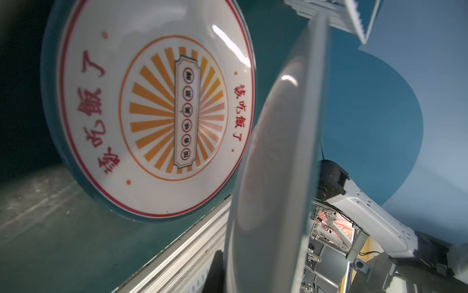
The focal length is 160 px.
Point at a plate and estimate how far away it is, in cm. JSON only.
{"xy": [148, 67], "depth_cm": 11.8}
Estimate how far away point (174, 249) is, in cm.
21.6
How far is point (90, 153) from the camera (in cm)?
10.2
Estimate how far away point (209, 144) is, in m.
0.195
